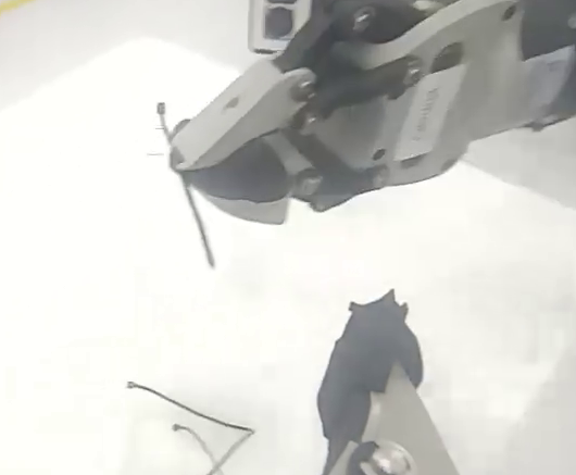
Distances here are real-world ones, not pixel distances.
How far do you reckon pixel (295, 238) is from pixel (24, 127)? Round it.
About 33 centimetres
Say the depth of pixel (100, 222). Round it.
About 44 centimetres
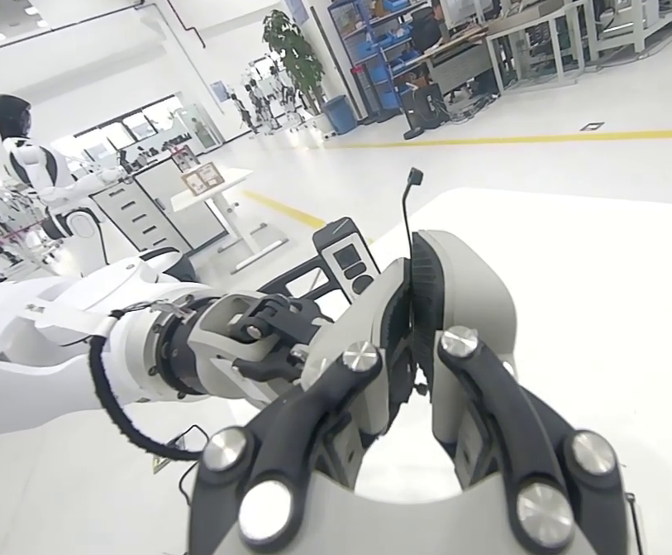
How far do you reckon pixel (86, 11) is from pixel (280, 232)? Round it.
About 531 centimetres
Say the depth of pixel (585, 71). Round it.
About 299 centimetres
